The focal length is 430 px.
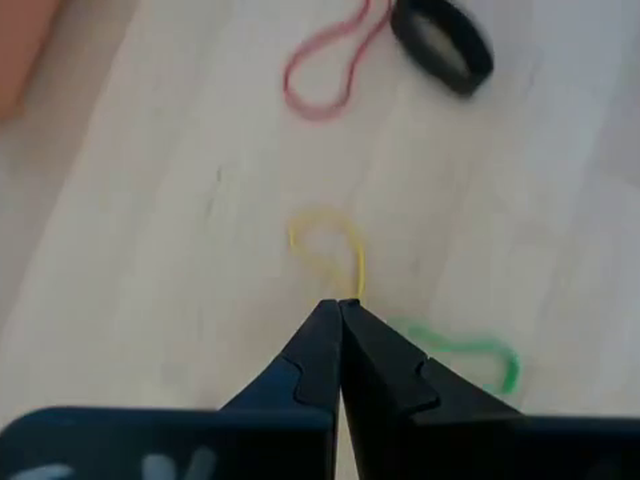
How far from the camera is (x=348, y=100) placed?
21.1 centimetres

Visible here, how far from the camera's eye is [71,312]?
199 millimetres

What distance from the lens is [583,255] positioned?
8.05 inches

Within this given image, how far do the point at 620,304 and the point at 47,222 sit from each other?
27.2 cm

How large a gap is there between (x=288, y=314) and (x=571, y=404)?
13.1 centimetres

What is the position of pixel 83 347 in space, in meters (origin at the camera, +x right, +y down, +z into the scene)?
(-0.114, 0.052, 0.197)

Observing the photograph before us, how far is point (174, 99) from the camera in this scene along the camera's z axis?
0.211m

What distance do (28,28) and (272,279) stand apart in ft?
0.541

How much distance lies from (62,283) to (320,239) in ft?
0.420

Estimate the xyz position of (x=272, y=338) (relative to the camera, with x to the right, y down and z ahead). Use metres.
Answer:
(-0.022, 0.045, 0.199)

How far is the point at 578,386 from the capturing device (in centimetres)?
19.8

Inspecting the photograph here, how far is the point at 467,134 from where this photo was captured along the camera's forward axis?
0.210 meters

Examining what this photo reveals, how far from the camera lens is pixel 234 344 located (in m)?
0.198

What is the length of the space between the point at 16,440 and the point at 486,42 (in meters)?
0.215

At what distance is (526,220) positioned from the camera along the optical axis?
20.6 cm

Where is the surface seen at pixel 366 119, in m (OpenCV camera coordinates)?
(0.022, -0.058, 0.210)

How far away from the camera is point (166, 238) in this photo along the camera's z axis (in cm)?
20.3

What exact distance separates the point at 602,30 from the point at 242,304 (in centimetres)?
21.5
